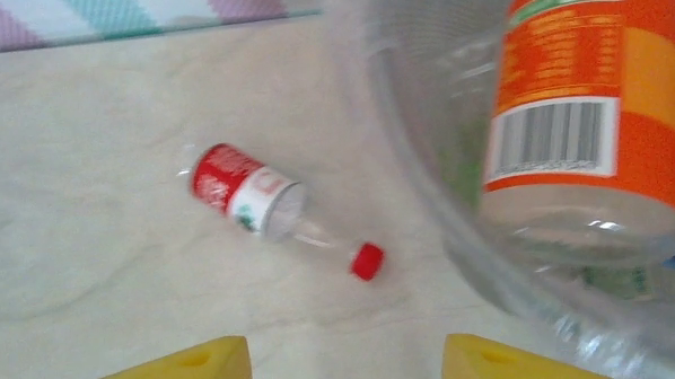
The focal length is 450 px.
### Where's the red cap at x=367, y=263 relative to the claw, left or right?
right

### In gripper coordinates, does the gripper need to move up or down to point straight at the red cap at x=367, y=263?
down

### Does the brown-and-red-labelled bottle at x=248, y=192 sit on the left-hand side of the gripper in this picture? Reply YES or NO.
YES

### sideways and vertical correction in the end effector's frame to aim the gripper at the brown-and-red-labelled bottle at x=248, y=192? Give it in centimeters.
left: 8.2 centimeters and down: 10.3 centimeters

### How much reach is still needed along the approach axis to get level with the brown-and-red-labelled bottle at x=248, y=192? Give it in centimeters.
approx. 28.6 centimeters

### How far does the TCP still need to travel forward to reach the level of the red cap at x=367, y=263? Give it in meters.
approx. 0.243 meters

